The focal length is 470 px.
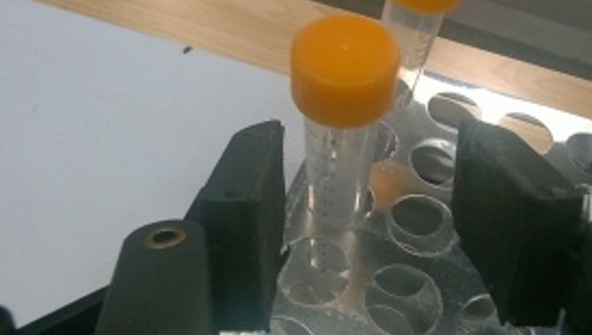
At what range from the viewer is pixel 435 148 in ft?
0.471

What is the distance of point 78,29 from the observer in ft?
0.923

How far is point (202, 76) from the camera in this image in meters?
0.263

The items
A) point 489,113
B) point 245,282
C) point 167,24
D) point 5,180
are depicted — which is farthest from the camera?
point 167,24

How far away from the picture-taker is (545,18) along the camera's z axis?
1.490 m

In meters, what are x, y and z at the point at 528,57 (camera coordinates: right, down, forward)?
(0.703, -0.334, 1.361)

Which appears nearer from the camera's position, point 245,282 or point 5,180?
point 245,282

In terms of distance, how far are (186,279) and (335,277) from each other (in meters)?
0.061

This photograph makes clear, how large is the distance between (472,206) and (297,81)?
0.140 ft

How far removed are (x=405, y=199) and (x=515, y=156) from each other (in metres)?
0.052

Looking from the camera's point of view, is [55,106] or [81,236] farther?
[55,106]

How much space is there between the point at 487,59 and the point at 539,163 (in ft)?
0.847

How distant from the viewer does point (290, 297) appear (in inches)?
4.55

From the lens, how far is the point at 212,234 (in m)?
0.078

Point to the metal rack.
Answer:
[530,135]

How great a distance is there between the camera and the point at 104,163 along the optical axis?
22.6 cm

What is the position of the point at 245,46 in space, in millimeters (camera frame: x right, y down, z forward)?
(-32, -79, 310)

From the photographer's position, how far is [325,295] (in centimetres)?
11.6
